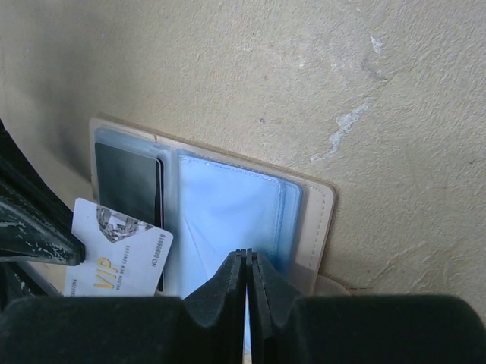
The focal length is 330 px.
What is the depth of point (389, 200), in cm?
12.1
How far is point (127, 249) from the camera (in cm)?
18.2
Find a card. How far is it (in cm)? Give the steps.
Position in the image: (126, 244)
Opposite edges: (85, 248), (166, 258)
Apparent size = √((166 − 85)² + (258 − 248)²) = 82 px
Physical size ≈ 4.7 cm
Distance from the camera = focal length × physical size ÷ apparent size = 330 × 4.7 ÷ 82 = 18.9 cm
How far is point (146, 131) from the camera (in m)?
0.184
